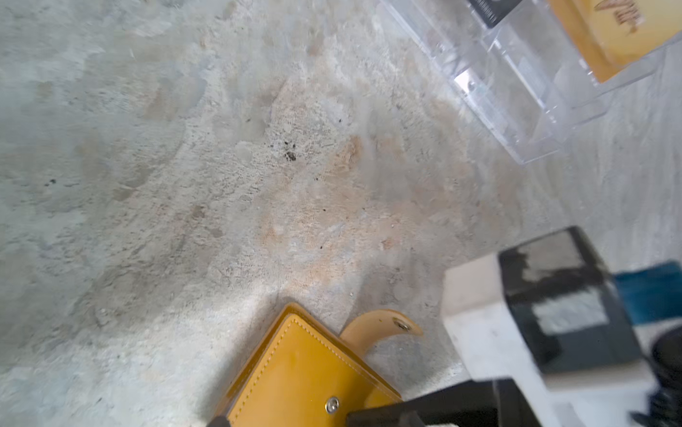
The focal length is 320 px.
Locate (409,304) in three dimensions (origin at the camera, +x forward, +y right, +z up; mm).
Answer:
(213, 44, -57)

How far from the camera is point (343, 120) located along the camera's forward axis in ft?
0.64

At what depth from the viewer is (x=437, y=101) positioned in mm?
234

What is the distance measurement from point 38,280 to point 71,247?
0.054 feet

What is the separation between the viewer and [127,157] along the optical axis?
0.456ft

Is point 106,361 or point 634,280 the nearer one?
point 634,280

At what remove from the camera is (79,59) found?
0.438 feet

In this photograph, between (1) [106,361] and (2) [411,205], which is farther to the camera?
(2) [411,205]

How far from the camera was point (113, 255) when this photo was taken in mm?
133

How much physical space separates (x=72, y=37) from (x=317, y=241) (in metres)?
0.14

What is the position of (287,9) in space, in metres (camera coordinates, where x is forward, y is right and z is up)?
(0.182, -0.030, 0.102)

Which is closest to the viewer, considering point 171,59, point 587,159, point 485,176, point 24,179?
point 24,179

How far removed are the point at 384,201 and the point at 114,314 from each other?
154mm

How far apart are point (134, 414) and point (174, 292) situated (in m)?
0.05

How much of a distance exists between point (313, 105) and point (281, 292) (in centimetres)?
9.8

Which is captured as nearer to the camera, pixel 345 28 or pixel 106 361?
pixel 106 361

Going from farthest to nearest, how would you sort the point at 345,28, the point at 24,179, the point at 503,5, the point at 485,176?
the point at 485,176 > the point at 503,5 > the point at 345,28 > the point at 24,179

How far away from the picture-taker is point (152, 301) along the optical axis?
0.14 metres

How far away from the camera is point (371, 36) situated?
8.23 inches

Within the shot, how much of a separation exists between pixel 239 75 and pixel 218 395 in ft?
0.49

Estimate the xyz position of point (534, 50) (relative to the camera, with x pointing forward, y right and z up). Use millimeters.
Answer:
(292, 158, 124)

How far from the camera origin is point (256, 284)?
0.536ft

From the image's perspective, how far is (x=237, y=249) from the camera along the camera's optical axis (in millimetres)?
160
